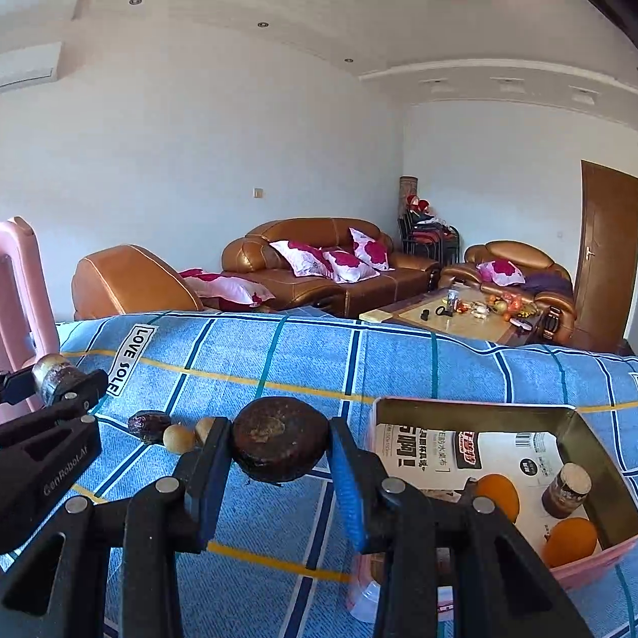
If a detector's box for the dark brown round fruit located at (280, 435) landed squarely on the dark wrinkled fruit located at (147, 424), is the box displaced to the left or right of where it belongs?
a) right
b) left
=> b
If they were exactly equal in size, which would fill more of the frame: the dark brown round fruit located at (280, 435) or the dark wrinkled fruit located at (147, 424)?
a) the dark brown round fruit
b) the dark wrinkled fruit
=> a
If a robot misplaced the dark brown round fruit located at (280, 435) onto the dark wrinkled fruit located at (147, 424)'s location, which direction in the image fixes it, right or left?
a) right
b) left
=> a
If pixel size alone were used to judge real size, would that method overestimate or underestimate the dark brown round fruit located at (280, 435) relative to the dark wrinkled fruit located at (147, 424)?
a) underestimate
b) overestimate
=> b
